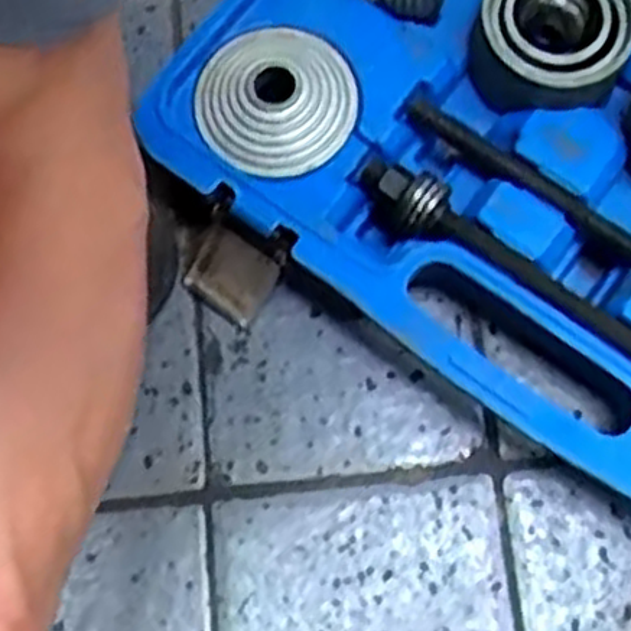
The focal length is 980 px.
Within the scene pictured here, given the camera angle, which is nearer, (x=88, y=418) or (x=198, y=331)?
(x=88, y=418)

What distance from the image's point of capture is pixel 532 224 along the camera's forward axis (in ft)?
1.714

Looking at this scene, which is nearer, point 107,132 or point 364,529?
point 107,132

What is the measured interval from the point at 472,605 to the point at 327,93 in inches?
11.01

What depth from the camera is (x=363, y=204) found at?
1.757ft

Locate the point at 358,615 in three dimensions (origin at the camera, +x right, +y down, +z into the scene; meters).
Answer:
(0.022, 0.155, 0.510)

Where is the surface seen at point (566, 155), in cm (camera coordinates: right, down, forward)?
(13.7, -8.7, 53.2)

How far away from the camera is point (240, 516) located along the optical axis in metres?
0.530

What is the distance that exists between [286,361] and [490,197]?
144 millimetres

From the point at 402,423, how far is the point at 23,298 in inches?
10.45

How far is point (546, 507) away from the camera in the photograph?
1.720ft

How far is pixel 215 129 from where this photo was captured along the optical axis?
0.531 m

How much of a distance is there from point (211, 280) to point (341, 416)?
106mm

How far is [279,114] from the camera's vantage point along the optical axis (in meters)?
0.520

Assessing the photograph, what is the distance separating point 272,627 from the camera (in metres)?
0.511

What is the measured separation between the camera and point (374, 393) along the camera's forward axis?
543 millimetres

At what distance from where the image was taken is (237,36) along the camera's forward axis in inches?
21.30

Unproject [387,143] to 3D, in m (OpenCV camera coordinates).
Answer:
(0.040, -0.095, 0.543)

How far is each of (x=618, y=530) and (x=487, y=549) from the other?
70 millimetres

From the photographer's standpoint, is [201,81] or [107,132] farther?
[201,81]

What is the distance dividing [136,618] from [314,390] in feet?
0.495
